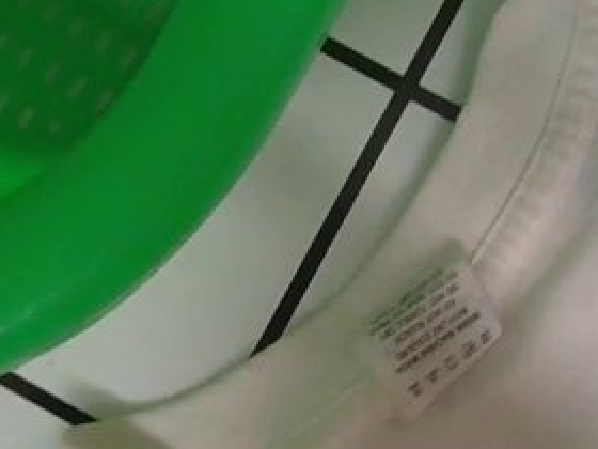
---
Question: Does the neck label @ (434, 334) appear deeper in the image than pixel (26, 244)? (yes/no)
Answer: Yes

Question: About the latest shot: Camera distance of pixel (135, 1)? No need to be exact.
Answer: It's roughly 8 in from the lens.

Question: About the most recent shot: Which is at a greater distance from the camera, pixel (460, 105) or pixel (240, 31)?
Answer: Pixel (460, 105).

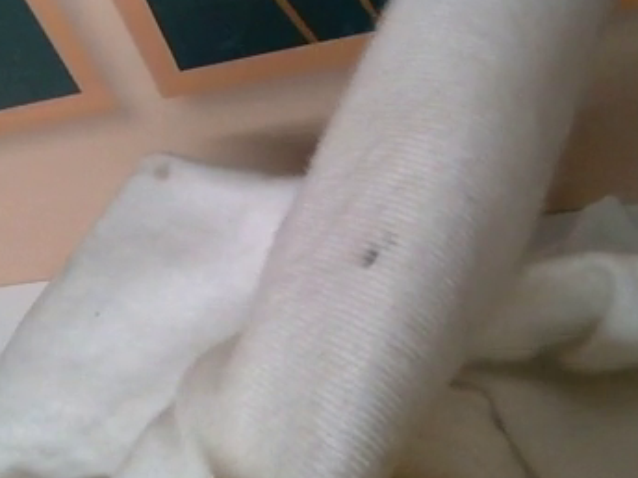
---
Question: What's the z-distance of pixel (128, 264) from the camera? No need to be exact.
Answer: 8 in from the camera.

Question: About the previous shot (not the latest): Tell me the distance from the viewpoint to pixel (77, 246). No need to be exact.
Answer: It's 4 in away.

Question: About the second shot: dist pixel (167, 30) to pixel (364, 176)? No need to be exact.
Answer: The distance is about 8 in.

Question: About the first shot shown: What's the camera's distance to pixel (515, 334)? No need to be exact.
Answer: Close to 7 in.

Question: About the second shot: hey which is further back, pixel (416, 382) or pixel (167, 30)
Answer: Pixel (167, 30) is the farther one.

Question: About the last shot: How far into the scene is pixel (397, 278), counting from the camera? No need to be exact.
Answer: 3 in, roughly.

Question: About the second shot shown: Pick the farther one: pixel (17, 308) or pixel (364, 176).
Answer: Pixel (17, 308) is further away.

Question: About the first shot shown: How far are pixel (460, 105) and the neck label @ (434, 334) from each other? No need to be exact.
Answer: approx 2 in

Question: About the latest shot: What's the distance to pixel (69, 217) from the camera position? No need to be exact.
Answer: Approximately 14 in.

